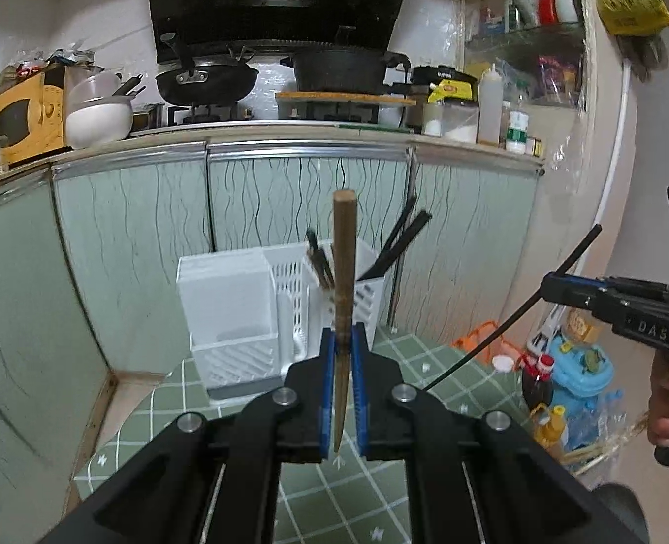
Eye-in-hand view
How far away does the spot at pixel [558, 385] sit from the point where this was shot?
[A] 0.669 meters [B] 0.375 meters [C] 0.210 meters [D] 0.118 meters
A
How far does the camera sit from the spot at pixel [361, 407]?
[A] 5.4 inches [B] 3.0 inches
B
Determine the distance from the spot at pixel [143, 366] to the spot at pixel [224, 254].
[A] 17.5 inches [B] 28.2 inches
B
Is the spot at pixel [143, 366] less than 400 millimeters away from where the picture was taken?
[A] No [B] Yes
A
